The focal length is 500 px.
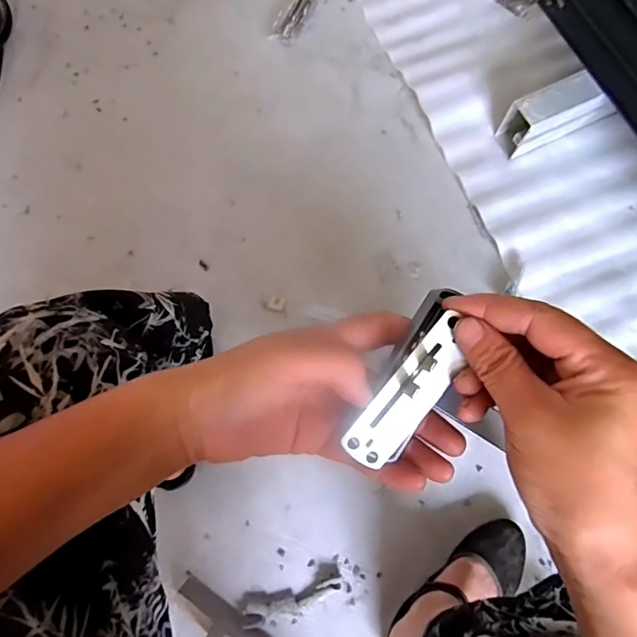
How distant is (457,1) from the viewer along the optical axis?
1.002 m

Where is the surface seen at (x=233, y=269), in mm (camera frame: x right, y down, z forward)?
(-148, -85, 864)

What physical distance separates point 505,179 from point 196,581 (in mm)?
822

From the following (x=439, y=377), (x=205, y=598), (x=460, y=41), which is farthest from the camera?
(x=460, y=41)

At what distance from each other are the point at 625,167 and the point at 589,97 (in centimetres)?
16.9

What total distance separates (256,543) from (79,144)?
2.501 feet

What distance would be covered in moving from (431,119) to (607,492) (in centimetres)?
83.9

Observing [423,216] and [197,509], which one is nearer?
[197,509]

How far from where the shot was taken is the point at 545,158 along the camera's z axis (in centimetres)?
90.1

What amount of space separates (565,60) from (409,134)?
30.2 centimetres

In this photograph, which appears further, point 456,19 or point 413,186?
point 456,19

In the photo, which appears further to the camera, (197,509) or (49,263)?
(49,263)

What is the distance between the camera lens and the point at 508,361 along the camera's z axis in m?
0.241

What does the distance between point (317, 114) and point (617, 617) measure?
0.890m

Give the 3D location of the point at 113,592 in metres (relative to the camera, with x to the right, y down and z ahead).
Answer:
(-0.136, 0.182, 0.337)

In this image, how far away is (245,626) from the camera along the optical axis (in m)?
0.713

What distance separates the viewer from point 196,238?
86.1 centimetres

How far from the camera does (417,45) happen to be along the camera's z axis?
3.177 ft

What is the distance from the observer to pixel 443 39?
3.183 ft

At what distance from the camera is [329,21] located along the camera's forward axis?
3.205 feet

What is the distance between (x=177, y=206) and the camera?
2.879 feet

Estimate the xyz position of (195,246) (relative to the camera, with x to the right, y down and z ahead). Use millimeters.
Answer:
(-212, -125, 859)

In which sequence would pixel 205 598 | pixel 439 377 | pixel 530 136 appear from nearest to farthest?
1. pixel 439 377
2. pixel 205 598
3. pixel 530 136
